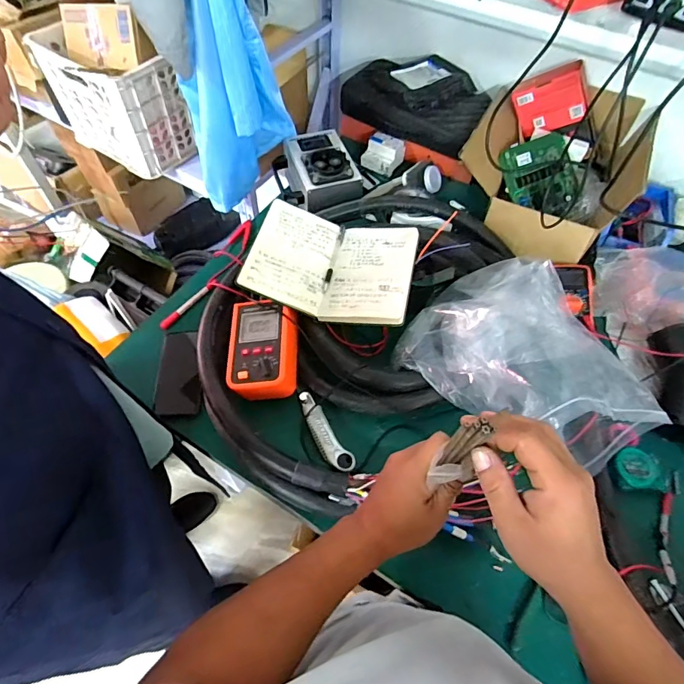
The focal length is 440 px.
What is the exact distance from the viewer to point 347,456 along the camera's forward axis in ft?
2.24

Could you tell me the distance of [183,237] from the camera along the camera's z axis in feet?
5.67

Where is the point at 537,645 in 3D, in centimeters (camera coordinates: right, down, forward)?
(24.2, 37.7, 56.9)

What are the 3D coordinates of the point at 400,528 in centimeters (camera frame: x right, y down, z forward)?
(5.0, 16.1, 39.2)

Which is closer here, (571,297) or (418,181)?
(571,297)

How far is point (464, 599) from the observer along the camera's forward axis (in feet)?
1.97

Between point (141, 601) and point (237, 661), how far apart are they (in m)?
0.29

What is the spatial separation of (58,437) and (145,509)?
0.530 feet

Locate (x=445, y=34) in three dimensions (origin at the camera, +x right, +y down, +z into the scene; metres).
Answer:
(0.240, -0.715, 1.024)

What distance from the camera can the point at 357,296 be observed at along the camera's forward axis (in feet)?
2.43

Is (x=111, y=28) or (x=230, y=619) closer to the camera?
(x=230, y=619)

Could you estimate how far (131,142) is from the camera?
109.9cm

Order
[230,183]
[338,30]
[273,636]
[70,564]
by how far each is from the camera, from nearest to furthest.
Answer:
[273,636]
[70,564]
[230,183]
[338,30]

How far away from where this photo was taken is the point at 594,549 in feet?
1.02

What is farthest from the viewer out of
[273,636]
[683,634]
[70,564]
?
[683,634]

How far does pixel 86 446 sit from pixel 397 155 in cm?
91.3

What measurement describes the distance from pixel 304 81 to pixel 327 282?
0.73 metres

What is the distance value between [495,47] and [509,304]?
66.5 centimetres

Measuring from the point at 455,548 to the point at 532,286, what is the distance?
42.8cm

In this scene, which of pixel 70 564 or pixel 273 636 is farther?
pixel 70 564

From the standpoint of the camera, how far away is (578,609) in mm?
311

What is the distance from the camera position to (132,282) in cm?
125.2

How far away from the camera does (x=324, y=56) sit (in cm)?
114.7
